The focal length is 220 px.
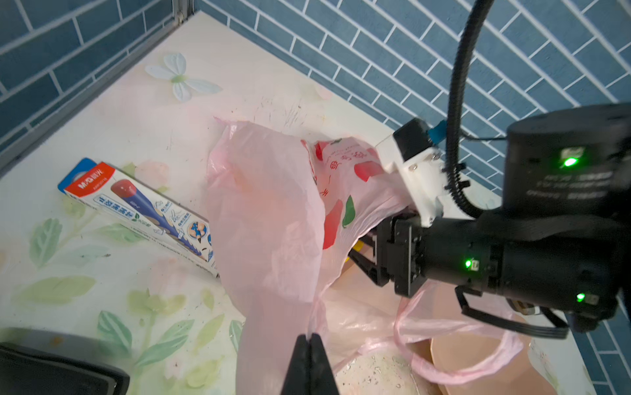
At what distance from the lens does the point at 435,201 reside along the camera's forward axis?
0.191 meters

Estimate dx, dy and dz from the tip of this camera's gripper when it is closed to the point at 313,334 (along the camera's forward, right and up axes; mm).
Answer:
(-3, 2, 3)

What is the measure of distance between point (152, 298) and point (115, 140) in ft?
0.677

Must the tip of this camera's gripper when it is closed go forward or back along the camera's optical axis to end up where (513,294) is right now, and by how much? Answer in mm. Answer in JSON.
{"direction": "forward", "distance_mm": 38}

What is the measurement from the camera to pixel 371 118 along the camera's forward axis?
60.6 centimetres

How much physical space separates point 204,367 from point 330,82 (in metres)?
0.613

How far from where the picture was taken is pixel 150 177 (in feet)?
0.963

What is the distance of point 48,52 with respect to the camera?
0.289 meters

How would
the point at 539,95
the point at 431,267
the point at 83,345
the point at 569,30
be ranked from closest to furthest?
the point at 431,267, the point at 83,345, the point at 569,30, the point at 539,95

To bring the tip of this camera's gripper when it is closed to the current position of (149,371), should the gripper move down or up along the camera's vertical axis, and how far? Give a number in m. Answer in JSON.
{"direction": "down", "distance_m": 0.095}

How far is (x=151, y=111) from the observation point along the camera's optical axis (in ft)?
1.107

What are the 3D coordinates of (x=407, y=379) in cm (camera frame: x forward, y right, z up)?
(32.3, 14.5, -22.8)

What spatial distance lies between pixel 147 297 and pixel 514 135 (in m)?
0.336

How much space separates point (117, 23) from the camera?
1.224 ft

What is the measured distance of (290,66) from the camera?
0.545 metres

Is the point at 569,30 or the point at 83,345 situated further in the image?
the point at 569,30

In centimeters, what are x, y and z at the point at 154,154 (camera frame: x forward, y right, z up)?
(30.9, -21.5, 7.5)

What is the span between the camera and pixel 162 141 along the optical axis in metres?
0.322

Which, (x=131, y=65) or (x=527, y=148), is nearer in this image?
(x=527, y=148)

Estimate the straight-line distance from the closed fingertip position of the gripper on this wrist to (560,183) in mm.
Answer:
141

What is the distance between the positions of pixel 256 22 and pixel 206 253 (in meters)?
0.520

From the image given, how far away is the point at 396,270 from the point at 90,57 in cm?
52.3

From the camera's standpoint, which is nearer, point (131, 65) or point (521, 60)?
point (131, 65)

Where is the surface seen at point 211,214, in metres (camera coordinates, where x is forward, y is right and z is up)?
(0.279, -0.123, -0.003)

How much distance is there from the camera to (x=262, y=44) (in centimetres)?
54.6

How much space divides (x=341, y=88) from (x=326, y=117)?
131mm

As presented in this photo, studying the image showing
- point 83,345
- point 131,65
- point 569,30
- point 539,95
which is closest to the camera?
point 83,345
